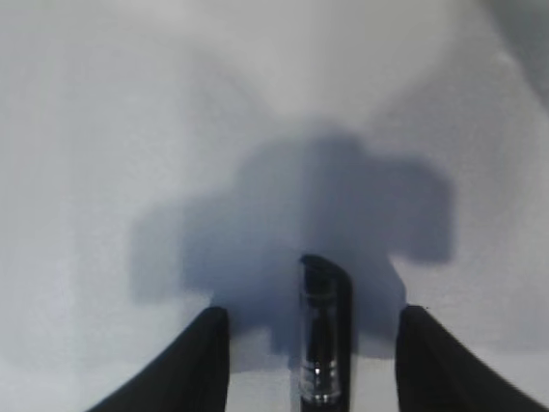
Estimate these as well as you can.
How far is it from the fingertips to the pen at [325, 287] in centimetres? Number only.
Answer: 1.7
